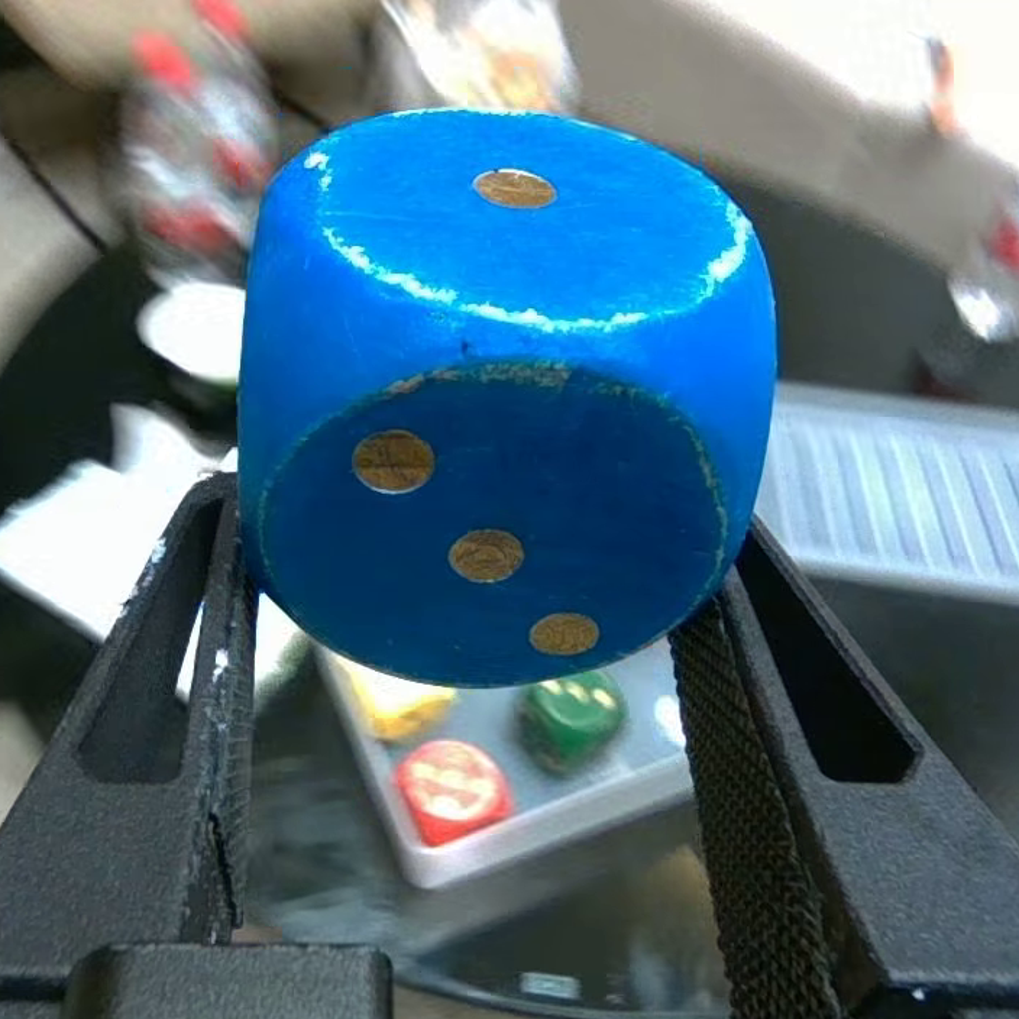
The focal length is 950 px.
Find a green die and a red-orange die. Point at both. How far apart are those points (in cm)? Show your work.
Green die: at (571, 711), depth ≈ 52.7 cm
Red-orange die: at (449, 779), depth ≈ 50.3 cm
Gap in the image plane ≈ 7.6 cm
Depth gap = 52.7 - 50.3 = 2.4 cm
Straight-line distance = √(gap in the image plane² + depth gap²) = √(7.6² + 2.4²) = 8.0 cm
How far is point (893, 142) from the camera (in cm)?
117.2
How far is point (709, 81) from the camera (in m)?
1.349
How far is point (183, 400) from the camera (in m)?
0.729
